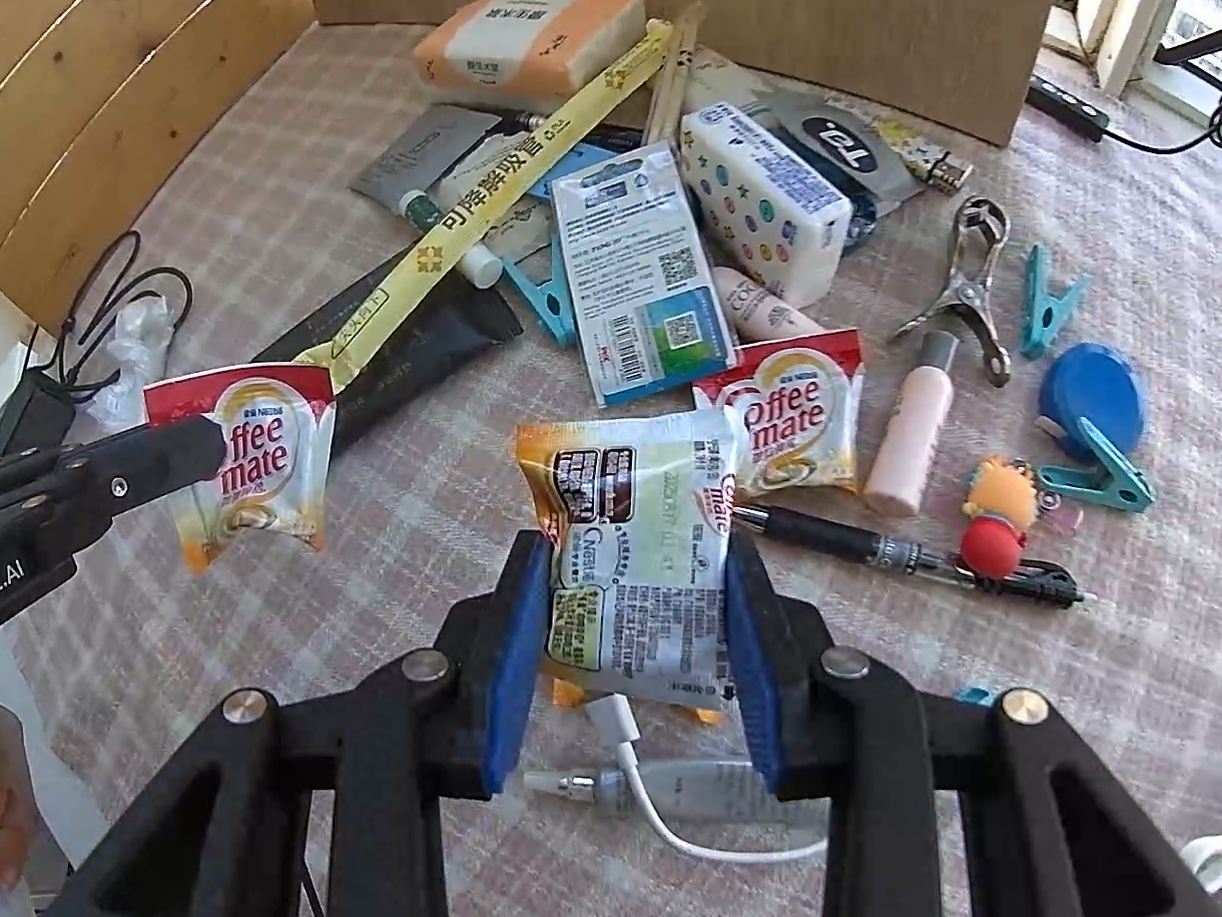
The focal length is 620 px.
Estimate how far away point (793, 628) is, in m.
0.09
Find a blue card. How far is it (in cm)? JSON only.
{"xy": [643, 280], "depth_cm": 23.2}
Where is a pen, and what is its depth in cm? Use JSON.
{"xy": [911, 551], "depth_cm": 18.3}
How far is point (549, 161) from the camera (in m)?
0.26
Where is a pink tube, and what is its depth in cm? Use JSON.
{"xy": [911, 432], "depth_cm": 19.3}
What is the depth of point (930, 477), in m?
0.20
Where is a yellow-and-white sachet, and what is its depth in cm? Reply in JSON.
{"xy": [638, 521], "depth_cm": 10.5}
